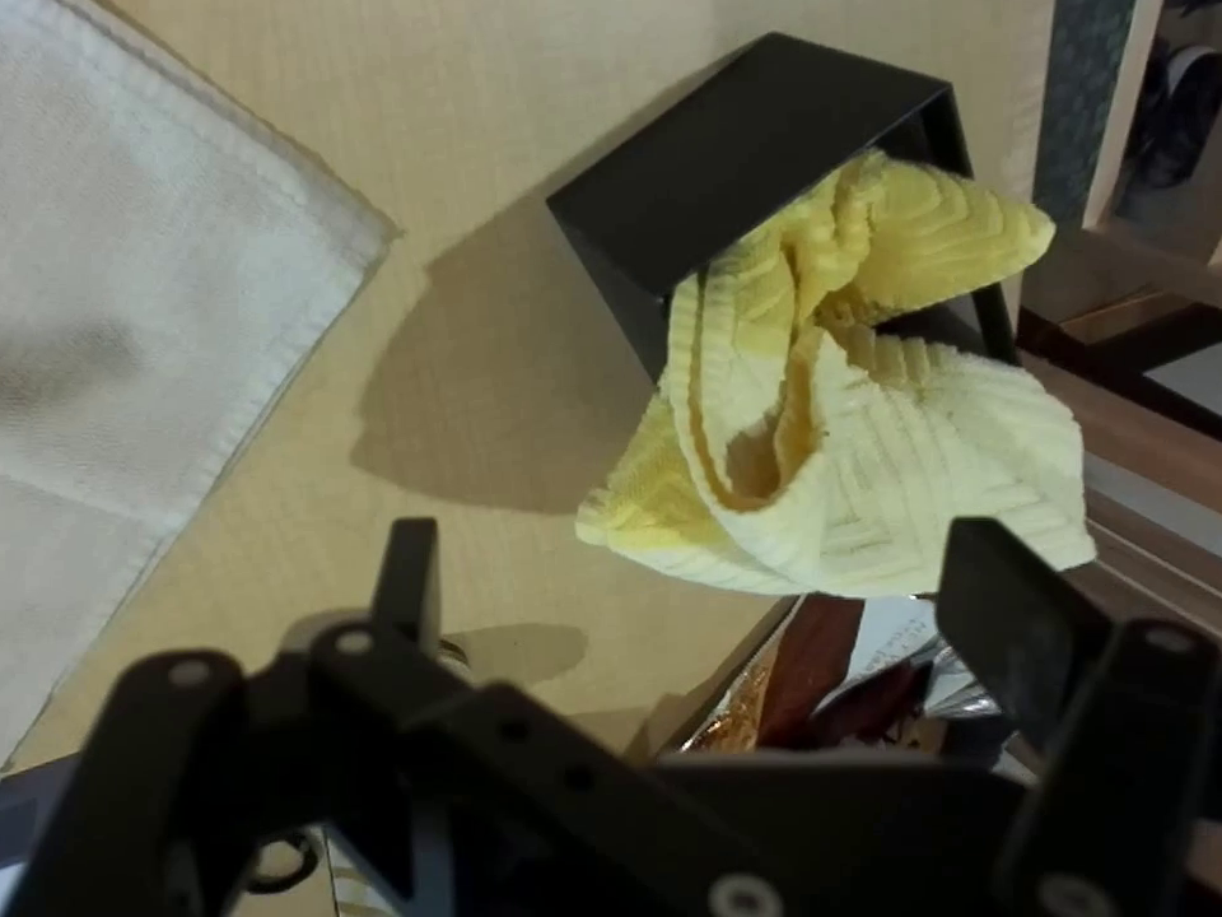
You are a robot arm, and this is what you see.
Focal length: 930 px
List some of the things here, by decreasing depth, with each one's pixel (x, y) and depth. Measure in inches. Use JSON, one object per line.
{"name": "black box", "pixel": [786, 112], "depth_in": 13.6}
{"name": "yellow cloth", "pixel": [786, 443], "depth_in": 12.2}

